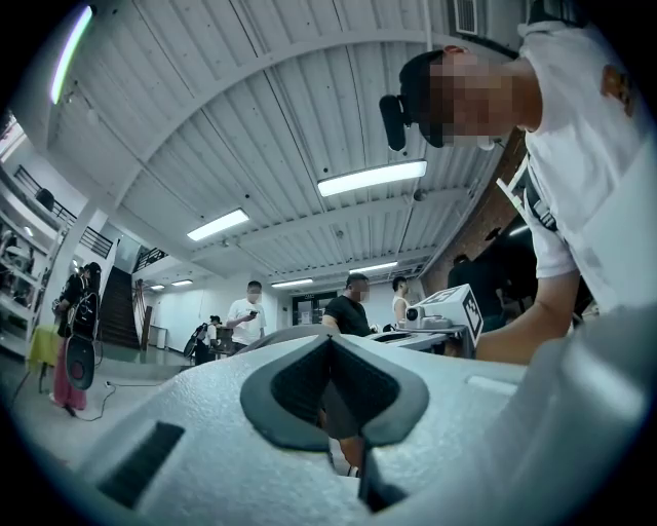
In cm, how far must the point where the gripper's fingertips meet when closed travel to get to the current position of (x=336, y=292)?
453.1

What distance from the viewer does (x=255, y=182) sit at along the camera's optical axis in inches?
72.76

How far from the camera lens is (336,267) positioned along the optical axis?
167.29 inches

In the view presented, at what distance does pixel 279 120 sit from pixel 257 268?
3.538 metres

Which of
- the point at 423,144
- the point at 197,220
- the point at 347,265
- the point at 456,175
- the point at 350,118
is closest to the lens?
the point at 350,118

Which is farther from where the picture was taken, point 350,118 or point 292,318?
point 292,318

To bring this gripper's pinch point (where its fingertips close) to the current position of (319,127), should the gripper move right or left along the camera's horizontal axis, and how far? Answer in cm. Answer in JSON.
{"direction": "left", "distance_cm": 11.0}

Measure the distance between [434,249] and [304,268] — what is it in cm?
372.6

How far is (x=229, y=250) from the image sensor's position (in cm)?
281.0

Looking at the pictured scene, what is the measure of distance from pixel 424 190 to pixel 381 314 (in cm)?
356.0

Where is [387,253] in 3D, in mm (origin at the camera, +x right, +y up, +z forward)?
(1554, 225, 3991)

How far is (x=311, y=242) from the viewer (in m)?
3.314

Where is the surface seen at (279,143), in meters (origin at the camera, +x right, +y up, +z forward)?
(-0.558, 1.334, 1.454)

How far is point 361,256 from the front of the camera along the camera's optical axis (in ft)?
13.186

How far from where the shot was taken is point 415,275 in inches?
185.80

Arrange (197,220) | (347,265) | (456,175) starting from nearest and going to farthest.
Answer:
(456,175)
(197,220)
(347,265)

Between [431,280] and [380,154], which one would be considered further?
[431,280]

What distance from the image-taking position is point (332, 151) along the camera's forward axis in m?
1.611

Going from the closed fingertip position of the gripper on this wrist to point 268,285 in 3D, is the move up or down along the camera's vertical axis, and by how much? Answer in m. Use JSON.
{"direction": "down", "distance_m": 0.635}

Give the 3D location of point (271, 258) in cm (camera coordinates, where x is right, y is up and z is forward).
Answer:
(-142.7, 8.1, 369.3)

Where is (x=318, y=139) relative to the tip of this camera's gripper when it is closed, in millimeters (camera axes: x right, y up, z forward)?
(-126, 1423, 1358)

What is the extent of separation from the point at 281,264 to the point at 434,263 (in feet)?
14.083

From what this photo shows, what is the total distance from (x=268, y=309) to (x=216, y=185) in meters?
3.436

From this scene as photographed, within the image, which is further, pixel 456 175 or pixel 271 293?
pixel 271 293

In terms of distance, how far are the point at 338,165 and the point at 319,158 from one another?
0.253m

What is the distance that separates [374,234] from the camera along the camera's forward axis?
3.226m

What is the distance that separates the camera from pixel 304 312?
14.735 ft
